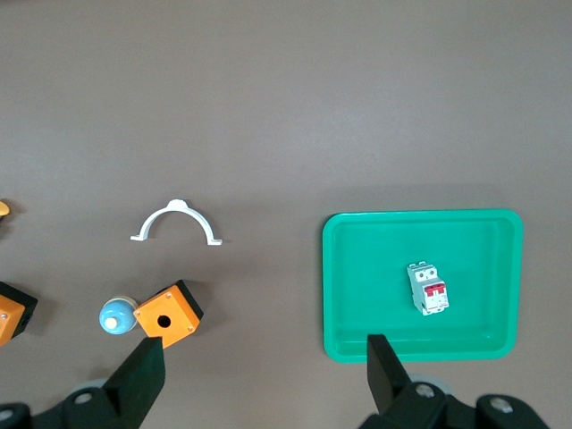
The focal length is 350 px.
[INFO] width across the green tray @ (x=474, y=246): 32.9 cm
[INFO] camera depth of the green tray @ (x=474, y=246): 59.5 cm
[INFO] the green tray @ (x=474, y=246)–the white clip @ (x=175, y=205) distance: 51.4 cm
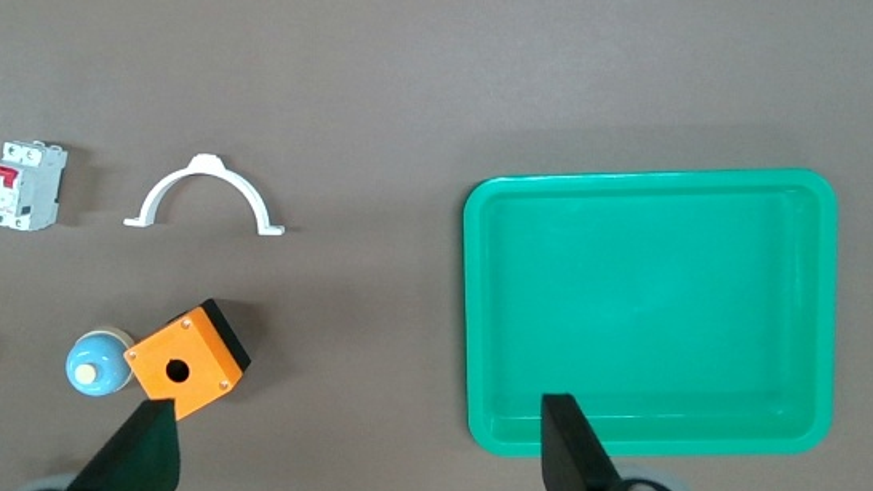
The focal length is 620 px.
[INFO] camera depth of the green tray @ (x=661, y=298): 58.4 cm
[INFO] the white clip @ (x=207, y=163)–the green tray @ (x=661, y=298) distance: 44.7 cm
